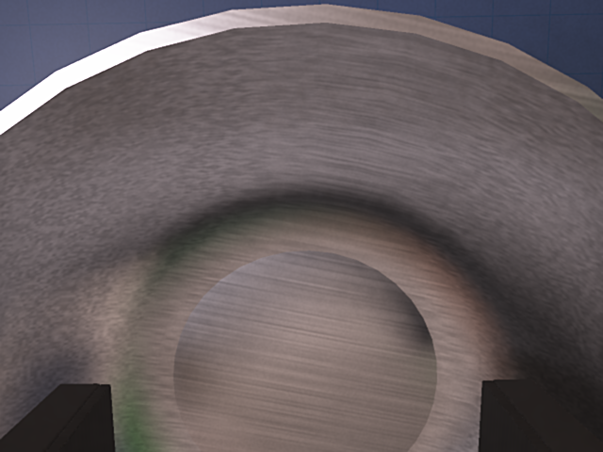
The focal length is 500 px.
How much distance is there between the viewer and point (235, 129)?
4.59 inches

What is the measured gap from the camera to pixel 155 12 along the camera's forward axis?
138mm

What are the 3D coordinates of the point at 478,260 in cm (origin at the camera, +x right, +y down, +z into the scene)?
(4.8, 0.9, 13.7)

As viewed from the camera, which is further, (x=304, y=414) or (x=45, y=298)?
(x=304, y=414)

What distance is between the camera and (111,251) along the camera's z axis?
0.429ft

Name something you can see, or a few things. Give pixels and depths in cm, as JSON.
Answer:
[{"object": "bowl", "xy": [302, 234], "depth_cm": 14.3}]

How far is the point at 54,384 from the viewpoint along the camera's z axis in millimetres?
135

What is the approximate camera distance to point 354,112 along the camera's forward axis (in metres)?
0.11

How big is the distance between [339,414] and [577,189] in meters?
0.09

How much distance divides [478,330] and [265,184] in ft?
0.24

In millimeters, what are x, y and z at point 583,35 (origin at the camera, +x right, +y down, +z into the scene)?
(78, -53, 140)

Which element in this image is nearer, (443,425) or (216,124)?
(216,124)

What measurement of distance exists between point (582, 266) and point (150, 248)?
0.11 m

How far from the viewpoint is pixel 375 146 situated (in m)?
0.12

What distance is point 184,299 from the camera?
146mm

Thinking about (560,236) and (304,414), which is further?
(304,414)

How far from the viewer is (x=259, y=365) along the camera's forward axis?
0.493 ft

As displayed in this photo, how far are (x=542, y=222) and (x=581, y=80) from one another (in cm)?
5.1
